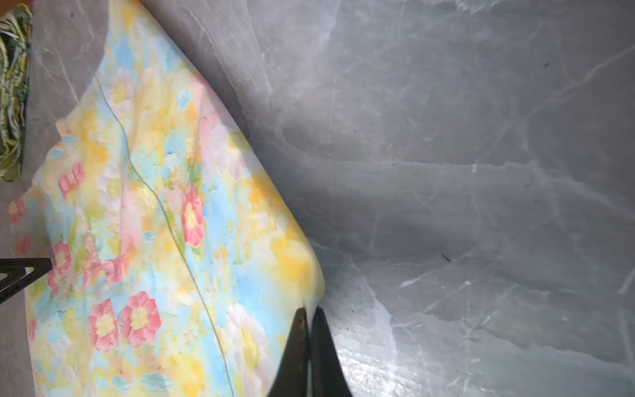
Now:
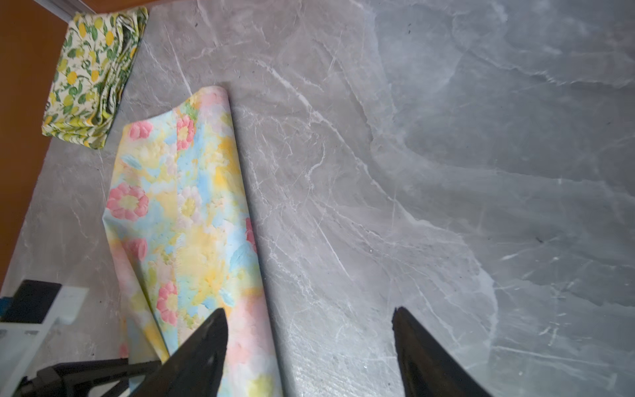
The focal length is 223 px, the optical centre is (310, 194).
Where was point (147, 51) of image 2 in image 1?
[37, 59]
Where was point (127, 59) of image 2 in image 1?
[20, 72]
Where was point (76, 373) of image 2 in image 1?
moved
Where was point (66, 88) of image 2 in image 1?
out of view
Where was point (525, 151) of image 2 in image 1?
[428, 127]
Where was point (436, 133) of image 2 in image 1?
[317, 115]
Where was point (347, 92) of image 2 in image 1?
[218, 74]
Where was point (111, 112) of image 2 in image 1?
[16, 138]
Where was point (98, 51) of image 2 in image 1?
out of view
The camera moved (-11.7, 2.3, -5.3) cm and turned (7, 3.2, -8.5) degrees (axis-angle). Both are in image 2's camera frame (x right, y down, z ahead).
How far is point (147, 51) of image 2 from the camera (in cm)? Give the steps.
In image 1: (37, 59)
Lens distortion: small, but non-square pixels can throw off triangulation
Depth ~ 39.7 cm
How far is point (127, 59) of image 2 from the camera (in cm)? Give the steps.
In image 1: (20, 72)
Lens distortion: small, but non-square pixels can throw off triangulation
Depth ~ 39.8 cm
